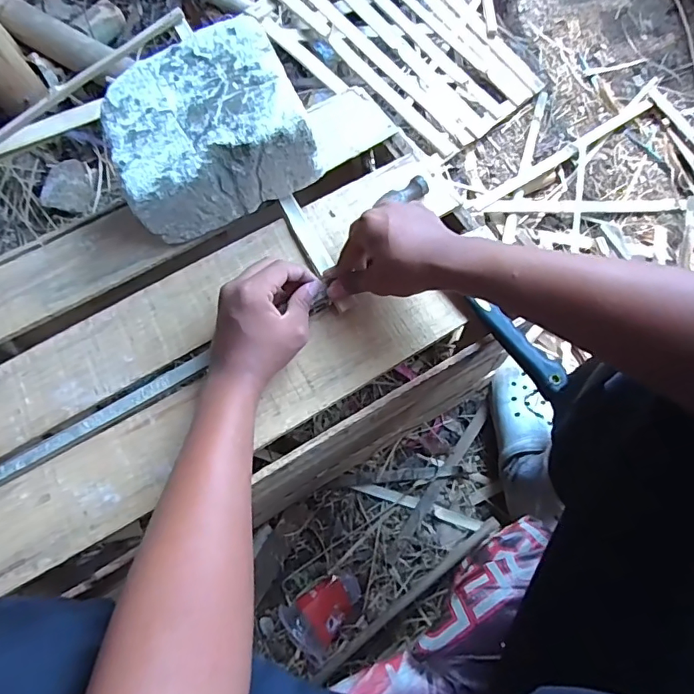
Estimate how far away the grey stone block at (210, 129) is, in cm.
52.8
